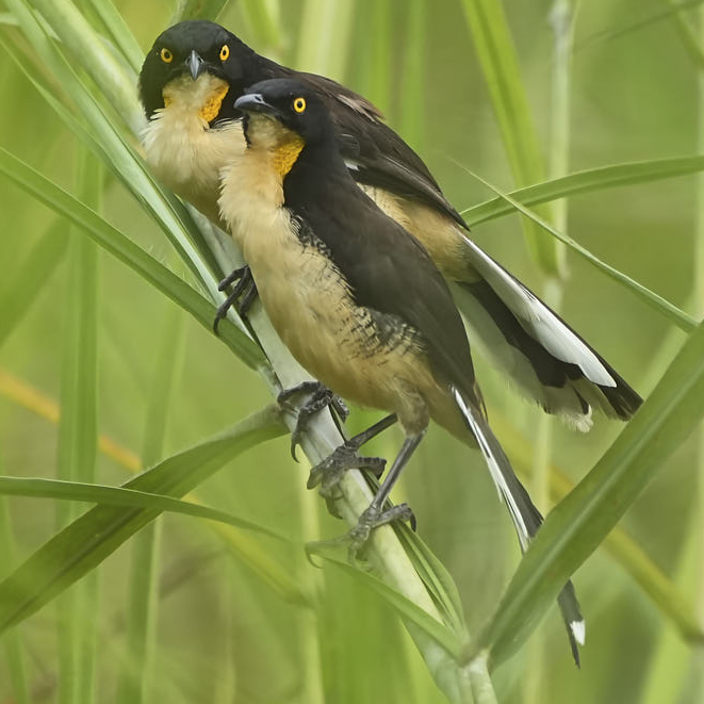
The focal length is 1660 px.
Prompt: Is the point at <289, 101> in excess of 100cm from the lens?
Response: nope

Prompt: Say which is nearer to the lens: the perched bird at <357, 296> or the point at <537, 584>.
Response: The point at <537, 584> is nearer.

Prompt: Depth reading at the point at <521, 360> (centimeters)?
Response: It's about 58.4cm away.

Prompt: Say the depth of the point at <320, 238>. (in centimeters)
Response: Estimated at 53.5cm.

